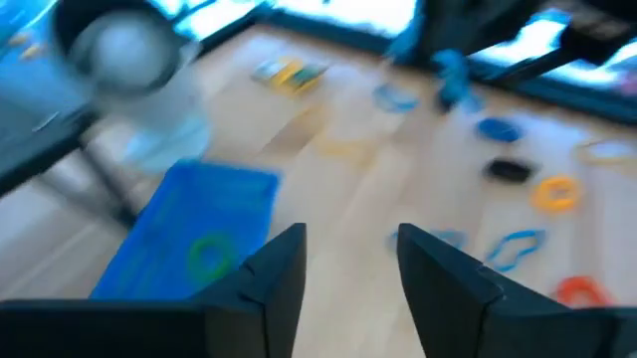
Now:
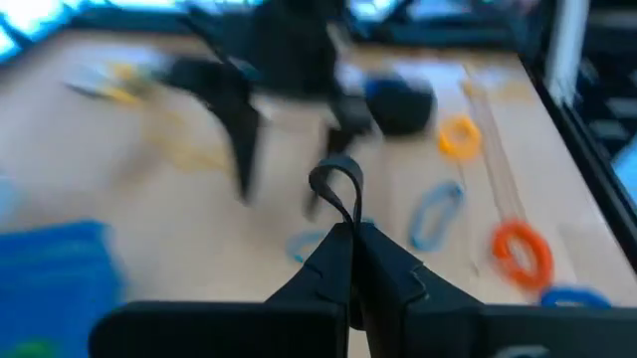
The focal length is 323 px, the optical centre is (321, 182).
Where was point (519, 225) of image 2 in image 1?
[590, 281]
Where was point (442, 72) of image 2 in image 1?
[559, 131]
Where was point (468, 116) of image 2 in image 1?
[572, 177]
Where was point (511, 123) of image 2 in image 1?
[613, 195]
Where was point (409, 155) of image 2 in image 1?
[505, 195]
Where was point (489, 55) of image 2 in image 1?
[614, 125]
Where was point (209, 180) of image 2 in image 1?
[340, 168]
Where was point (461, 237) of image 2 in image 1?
[531, 273]
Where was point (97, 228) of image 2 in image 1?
[277, 179]
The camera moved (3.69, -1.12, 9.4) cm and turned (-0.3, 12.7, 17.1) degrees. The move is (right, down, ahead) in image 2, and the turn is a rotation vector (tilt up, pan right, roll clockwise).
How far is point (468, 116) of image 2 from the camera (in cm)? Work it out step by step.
In image 1: (572, 177)
Lens distortion: small
Corrected for the turn = (572, 177) rotated by (0.3, -12.7, -17.1) degrees = (463, 121)
Parallax in x = 463 − 468 = -5 px, too small to triangulate
Depth by eye ≈ 37.8 cm
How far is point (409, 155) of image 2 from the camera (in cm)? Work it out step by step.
In image 1: (505, 195)
Lens distortion: small
Corrected for the turn = (505, 195) rotated by (0.3, -12.7, -17.1) degrees = (416, 153)
Parallax in x = 416 − 409 = 7 px, too small to triangulate
Depth by eye ≈ 33.5 cm
